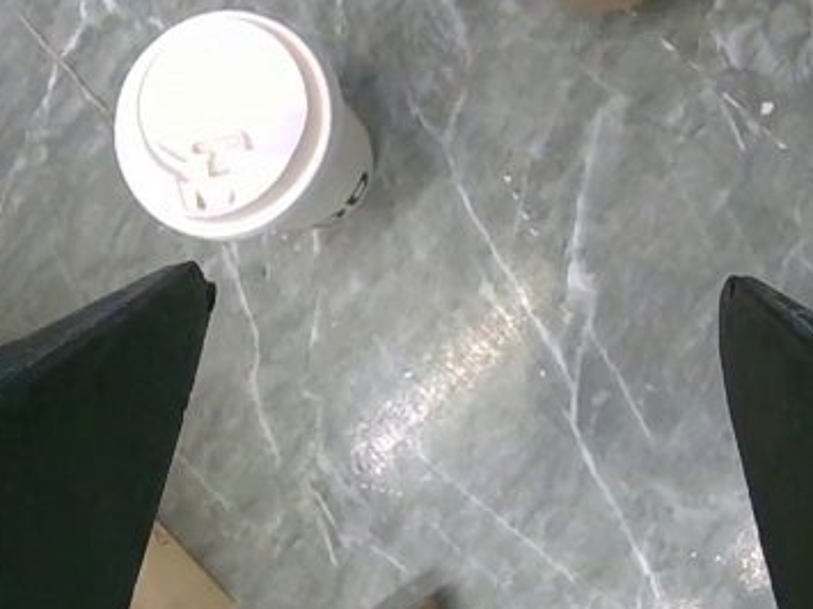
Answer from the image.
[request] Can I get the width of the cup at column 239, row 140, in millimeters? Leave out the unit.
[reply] 91
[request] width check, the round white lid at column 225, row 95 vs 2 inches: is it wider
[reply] Yes.
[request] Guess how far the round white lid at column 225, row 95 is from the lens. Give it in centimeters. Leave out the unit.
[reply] 33.9
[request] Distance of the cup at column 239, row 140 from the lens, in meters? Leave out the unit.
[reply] 0.336
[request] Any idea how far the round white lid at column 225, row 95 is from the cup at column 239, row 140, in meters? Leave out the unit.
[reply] 0.019
